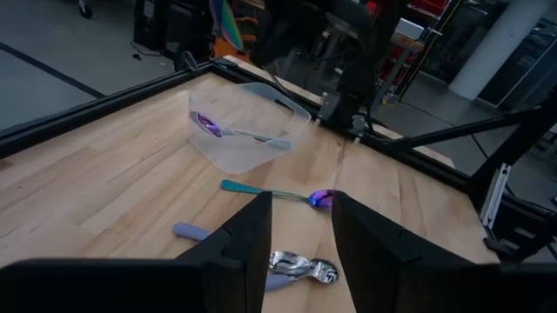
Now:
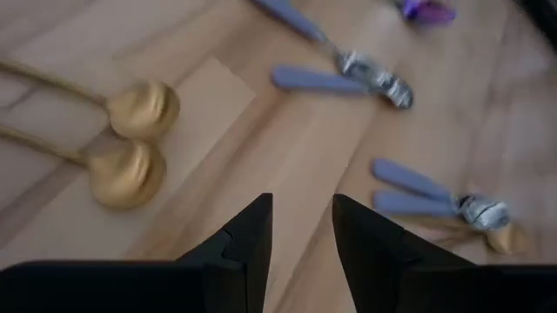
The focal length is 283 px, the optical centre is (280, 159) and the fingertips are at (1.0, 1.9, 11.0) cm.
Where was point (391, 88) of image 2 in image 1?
[315, 269]
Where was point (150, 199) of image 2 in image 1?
out of view
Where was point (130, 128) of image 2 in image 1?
out of view
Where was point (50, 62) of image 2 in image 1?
out of view
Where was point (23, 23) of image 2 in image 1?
out of view
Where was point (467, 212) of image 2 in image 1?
out of view
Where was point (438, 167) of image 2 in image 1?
out of view
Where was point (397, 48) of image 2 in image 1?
[313, 232]
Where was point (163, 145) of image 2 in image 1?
out of view
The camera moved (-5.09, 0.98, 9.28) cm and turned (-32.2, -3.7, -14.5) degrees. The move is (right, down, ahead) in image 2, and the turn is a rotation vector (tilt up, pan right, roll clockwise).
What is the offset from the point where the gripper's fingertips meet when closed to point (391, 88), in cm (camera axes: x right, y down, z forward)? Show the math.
In image 1: (315, 269)
Lens distortion: small
Corrected for the turn = (315, 269) rotated by (32.2, 3.7, 14.5) degrees = (324, 113)
Disparity in x = 324 − 391 = -67 px
Pixels from centre = 324 − 280 = 44 px
Depth = (focal length × move right − pixels from centre × move ahead) ÷ disparity = (283 × (-5.09) − 44 × 9.28) ÷ (-67) = (-1440.47 − 408.32) ÷ (-67) = -1848.79 ÷ (-67) = 27.6 cm
Right of the camera = (x − centre x) × depth ÷ focal length = (391 − 280) × 27.6 ÷ 283 = 10.8 cm
Down from the camera = (y − centre y) × depth ÷ focal length = (88 − 159) × 27.6 ÷ 283 = -6.9 cm
From the fingertips = (right, down, depth) − fingertips = (10.8, -6.9, 27.6) − (1.0, 1.9, 11.0) = (9.8, -8.8, 16.6) cm
Between the fingers? no
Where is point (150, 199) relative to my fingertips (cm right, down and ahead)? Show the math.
In image 1: out of view, so can't triangulate
Depth ≈ 15.6 cm
Right of the camera = (x − centre x) × depth ÷ focal length = (150 − 280) × 15.6 ÷ 283 = -7.2 cm
Down from the camera = (y − centre y) × depth ÷ focal length = (199 − 159) × 15.6 ÷ 283 = 2.2 cm
From the fingertips = (right, down, depth) − fingertips = (-7.2, 2.2, 15.6) − (1.0, 1.9, 11.0) = (-8.2, 0.3, 4.6) cm
Between the fingers? no
